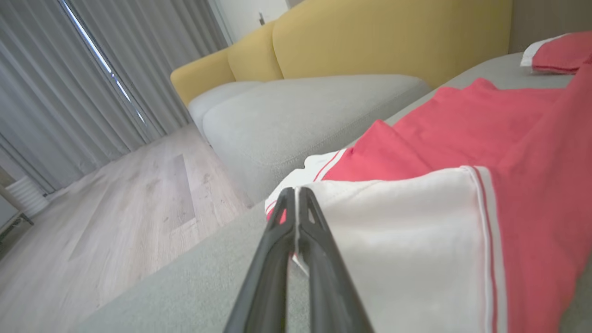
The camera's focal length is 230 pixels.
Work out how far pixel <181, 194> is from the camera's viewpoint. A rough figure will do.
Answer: about 4 feet
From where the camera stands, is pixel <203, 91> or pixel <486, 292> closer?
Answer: pixel <486, 292>
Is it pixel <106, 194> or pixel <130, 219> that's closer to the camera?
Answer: pixel <130, 219>
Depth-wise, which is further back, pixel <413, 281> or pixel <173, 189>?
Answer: pixel <173, 189>
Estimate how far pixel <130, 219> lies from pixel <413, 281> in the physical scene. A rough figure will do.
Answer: about 5 feet
